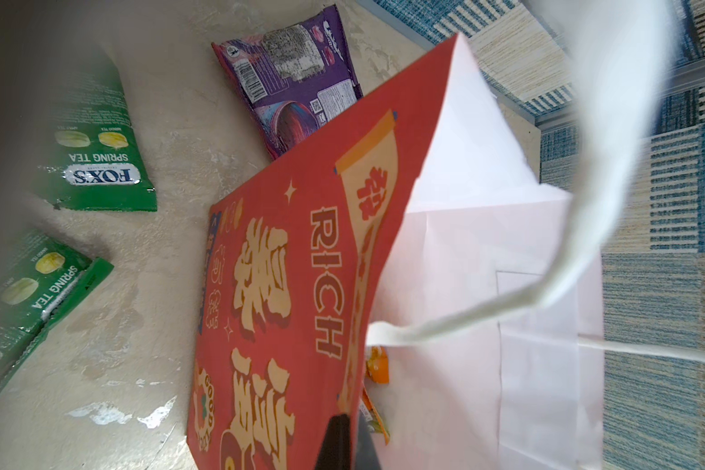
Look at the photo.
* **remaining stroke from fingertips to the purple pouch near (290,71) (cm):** 30.0
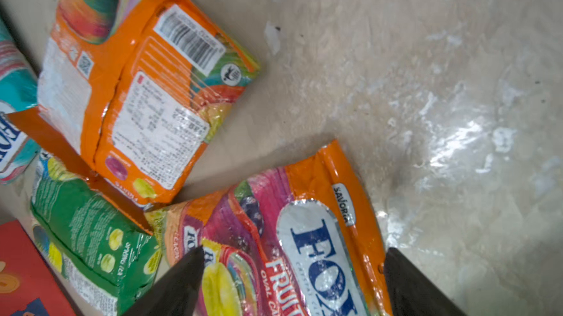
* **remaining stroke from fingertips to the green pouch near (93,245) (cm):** 5.7
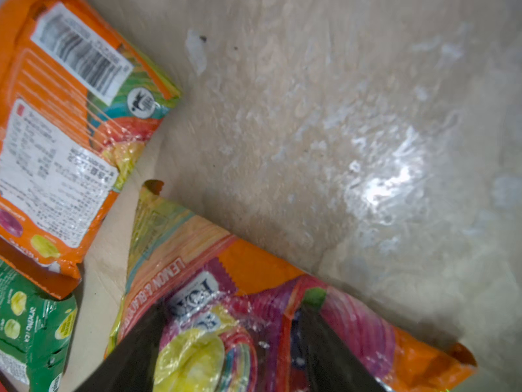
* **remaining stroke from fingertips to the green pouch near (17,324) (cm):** 3.5
